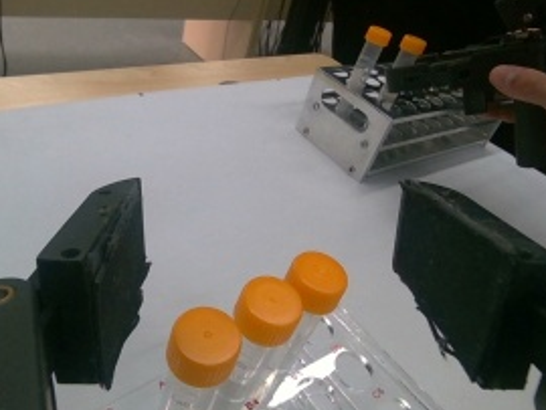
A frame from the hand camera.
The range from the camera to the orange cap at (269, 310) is 0.138 metres.
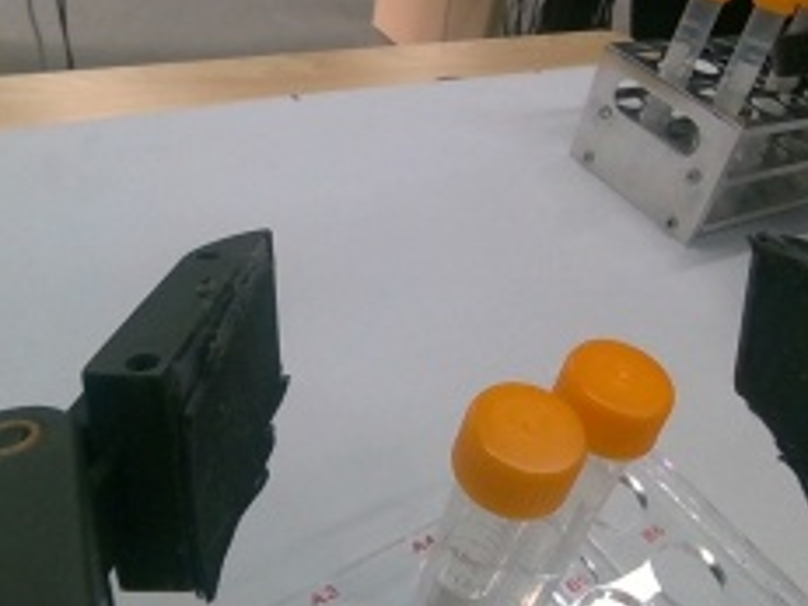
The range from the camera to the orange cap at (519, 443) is 0.122 metres.
